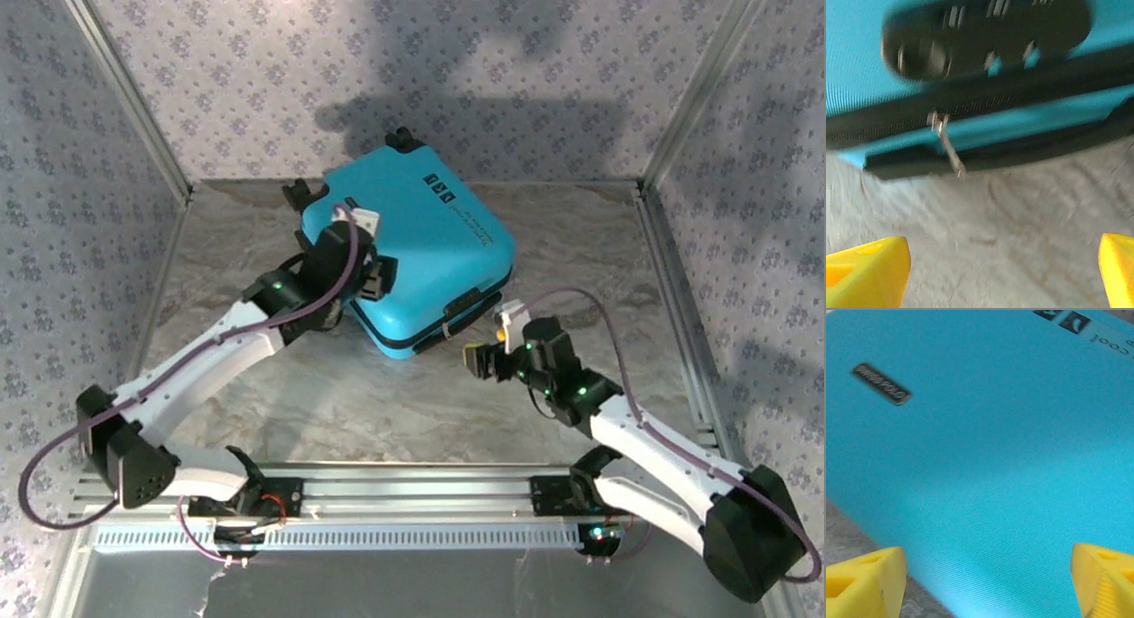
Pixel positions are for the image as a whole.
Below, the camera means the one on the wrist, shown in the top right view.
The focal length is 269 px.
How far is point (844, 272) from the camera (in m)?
0.07
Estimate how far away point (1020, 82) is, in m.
0.13
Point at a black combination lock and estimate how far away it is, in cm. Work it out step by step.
Location: (987, 26)
Edges: (881, 51), (1089, 9)
Apparent size = √((1089 − 881)² + (51 − 9)²) = 212 px
Actual size ≈ 8.1 cm
Depth = focal length × actual size / apparent size = 269 × 8.1 / 212 = 10.3 cm
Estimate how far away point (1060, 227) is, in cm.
20.4
